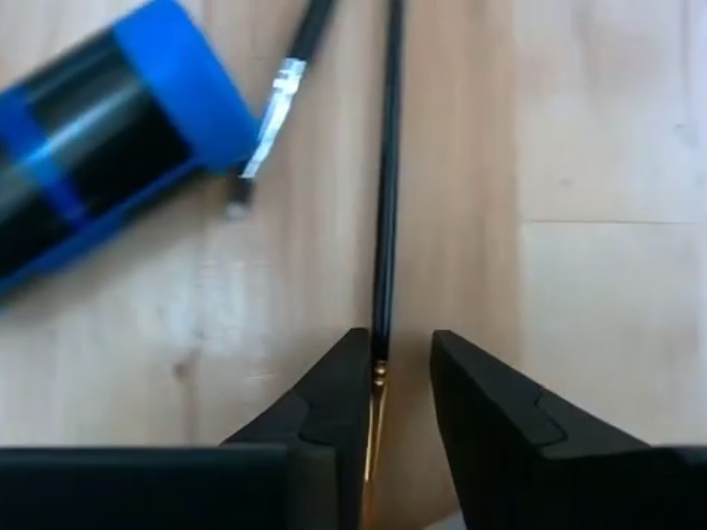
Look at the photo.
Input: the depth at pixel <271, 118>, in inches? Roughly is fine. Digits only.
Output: 4
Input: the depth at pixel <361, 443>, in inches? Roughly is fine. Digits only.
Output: 3
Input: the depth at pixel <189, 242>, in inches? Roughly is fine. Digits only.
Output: 4
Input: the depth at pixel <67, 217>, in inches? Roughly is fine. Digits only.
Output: 3
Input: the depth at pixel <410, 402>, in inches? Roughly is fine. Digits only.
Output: 4
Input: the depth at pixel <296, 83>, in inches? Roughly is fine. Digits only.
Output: 4
